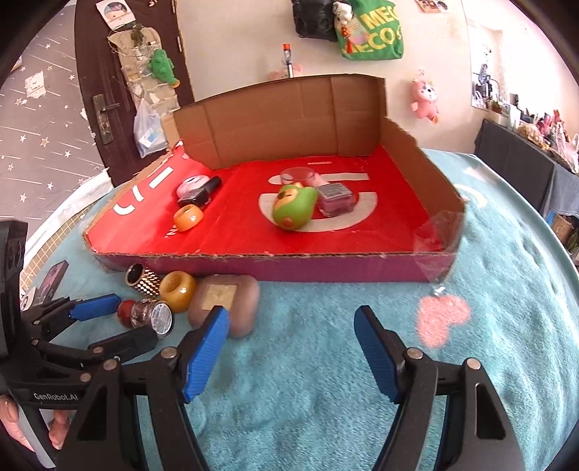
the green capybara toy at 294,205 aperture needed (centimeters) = 3.5
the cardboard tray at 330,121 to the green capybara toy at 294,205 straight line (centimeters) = 20.4
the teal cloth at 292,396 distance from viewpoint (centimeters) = 10.9
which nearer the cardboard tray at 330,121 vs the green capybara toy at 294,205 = green capybara toy
